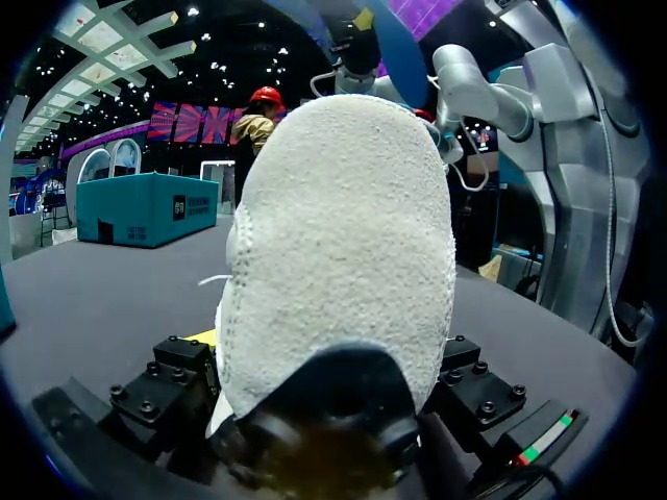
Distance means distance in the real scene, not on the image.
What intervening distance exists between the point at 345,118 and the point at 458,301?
0.855 feet

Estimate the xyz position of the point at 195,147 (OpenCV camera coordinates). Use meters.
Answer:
(-3.221, -2.519, 4.336)

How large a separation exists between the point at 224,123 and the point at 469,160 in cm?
590.2

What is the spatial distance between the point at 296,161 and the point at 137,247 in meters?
0.45

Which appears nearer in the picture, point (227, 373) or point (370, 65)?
point (227, 373)

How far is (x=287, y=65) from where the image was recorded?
4114 millimetres

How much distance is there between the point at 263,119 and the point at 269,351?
1.47m

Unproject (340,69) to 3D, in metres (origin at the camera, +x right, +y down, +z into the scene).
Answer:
(0.030, -0.384, 0.354)

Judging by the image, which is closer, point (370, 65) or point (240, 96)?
point (370, 65)

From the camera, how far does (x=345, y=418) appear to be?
0.04m

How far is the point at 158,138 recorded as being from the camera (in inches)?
145.59

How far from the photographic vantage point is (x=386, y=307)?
0.153 ft

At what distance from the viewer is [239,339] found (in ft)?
0.15

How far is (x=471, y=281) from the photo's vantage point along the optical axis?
313 millimetres

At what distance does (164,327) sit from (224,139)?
5.92m

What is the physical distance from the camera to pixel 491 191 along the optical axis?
3272 millimetres

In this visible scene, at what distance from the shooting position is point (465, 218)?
4.15 m

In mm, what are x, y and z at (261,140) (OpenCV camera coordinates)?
(-391, -659, 1177)

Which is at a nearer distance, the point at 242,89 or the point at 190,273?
the point at 190,273

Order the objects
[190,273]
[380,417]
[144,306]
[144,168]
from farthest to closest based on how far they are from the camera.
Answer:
1. [144,168]
2. [190,273]
3. [144,306]
4. [380,417]

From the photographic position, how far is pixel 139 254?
28.0cm

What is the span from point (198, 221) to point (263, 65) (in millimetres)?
5985

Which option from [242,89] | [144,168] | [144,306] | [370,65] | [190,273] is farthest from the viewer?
[242,89]
